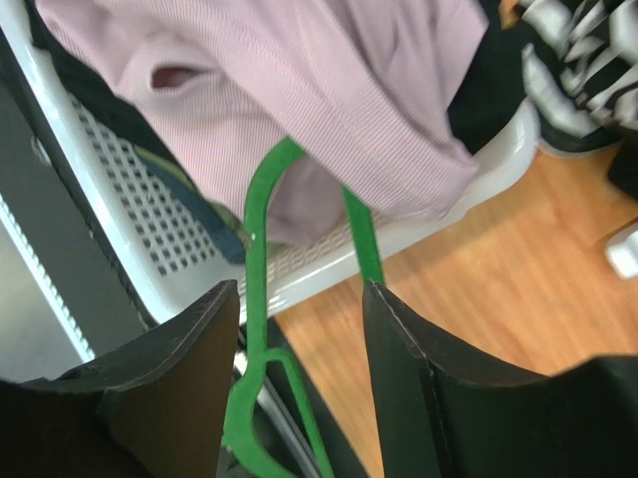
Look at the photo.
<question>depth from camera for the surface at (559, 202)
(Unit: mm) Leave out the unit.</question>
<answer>361</answer>
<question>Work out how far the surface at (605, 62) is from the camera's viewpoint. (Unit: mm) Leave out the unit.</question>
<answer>294</answer>
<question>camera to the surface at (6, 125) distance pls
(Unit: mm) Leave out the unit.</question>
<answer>363</answer>
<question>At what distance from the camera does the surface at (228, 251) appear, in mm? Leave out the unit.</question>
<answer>308</answer>
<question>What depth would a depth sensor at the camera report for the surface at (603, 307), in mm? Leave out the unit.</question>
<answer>364</answer>
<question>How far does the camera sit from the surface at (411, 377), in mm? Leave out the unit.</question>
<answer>83</answer>
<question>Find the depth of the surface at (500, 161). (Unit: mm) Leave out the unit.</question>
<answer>261</answer>
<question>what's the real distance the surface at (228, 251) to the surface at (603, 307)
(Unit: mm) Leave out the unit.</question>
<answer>311</answer>
